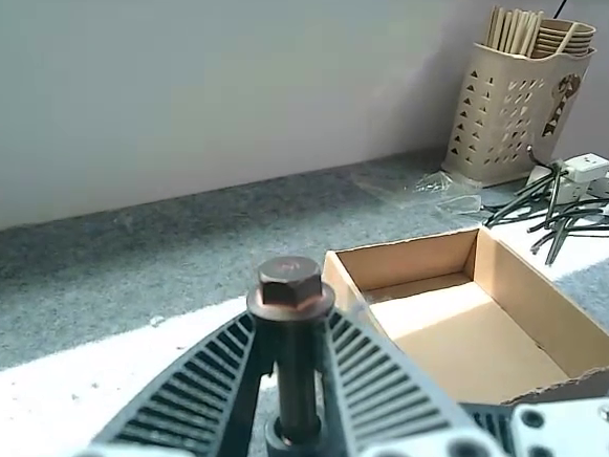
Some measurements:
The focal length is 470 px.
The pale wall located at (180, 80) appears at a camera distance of 45.3 cm.
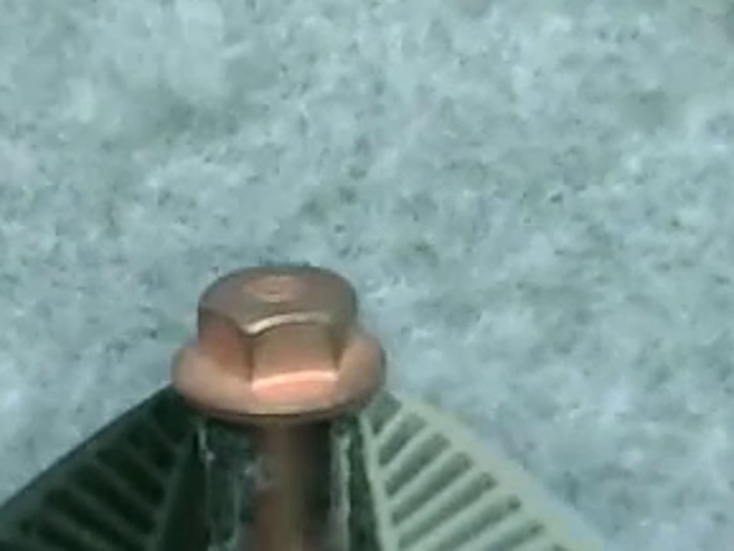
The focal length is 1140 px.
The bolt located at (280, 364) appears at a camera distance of 11.1 cm.
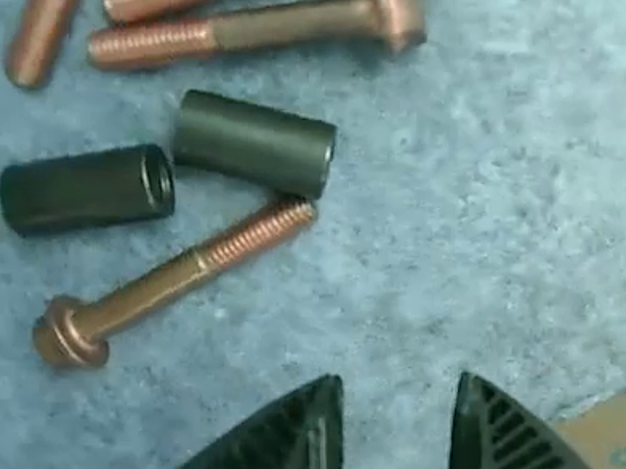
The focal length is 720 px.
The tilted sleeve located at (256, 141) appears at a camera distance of 16.2 cm.
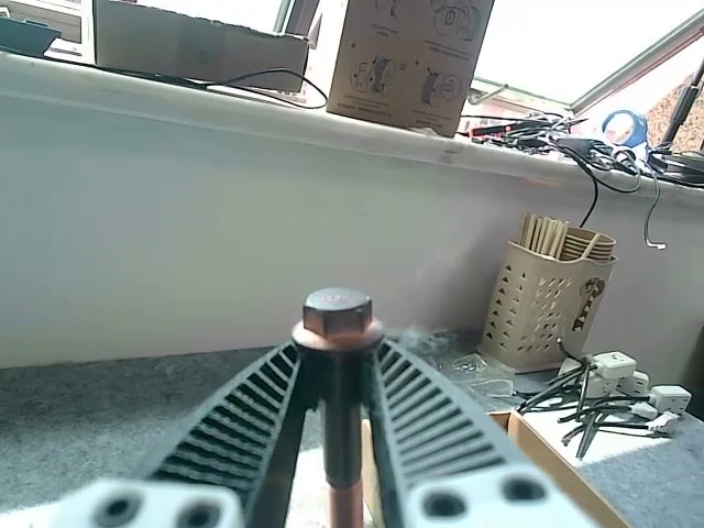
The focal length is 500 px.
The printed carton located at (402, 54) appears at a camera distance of 57.1 cm.
